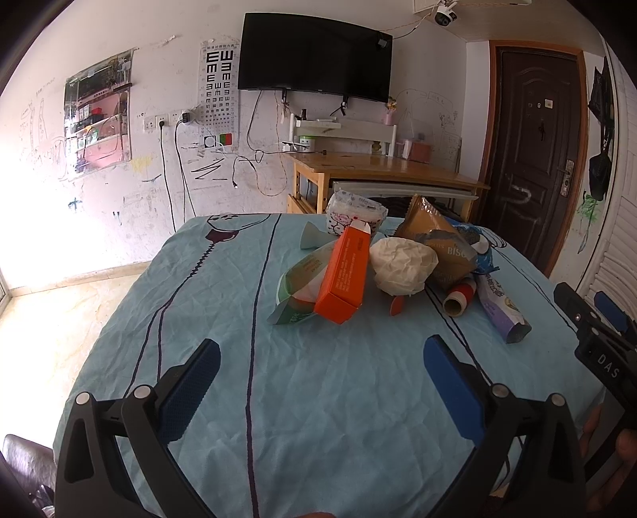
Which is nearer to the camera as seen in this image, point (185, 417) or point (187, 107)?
point (185, 417)

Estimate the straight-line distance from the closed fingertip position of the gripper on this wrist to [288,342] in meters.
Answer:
0.047

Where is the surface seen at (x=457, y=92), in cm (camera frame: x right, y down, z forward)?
(117.5, -152.7, 141.8)

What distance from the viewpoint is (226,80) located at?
102.3 centimetres

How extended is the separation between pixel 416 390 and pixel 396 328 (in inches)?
2.35

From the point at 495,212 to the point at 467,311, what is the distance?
6.505ft

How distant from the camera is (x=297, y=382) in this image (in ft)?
0.459

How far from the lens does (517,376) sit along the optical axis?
13.5cm

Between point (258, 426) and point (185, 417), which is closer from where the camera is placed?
point (185, 417)

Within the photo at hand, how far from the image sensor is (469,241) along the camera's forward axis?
21.8 cm

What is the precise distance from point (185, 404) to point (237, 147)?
151.7 cm

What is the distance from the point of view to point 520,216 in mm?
1361

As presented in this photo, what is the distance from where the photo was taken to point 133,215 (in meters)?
1.243

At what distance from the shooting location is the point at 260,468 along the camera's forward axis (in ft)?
0.290

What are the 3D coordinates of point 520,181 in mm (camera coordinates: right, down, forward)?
(1526, -688, 1296)

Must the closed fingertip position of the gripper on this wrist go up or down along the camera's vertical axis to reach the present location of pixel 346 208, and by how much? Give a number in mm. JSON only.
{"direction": "up", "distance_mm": 97}

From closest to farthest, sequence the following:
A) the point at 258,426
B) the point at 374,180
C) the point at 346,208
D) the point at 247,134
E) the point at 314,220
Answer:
1. the point at 258,426
2. the point at 346,208
3. the point at 314,220
4. the point at 374,180
5. the point at 247,134

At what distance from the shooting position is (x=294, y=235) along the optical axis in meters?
0.317

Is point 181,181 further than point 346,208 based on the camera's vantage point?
Yes

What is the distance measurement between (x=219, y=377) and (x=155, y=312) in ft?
0.317

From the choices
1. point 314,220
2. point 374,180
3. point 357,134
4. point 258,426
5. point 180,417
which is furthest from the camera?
point 357,134

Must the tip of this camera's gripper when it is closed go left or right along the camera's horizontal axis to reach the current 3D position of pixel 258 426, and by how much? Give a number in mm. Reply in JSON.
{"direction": "left", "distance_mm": 33}

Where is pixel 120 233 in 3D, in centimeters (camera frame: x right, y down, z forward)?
(-137.5, -26.1, 125.9)

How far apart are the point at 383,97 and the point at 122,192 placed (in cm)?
183.1

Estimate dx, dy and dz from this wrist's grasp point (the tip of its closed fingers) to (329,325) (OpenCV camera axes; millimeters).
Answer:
(8, 7, 57)

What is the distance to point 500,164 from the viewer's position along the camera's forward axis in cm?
143.0

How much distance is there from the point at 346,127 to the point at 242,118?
0.661 metres
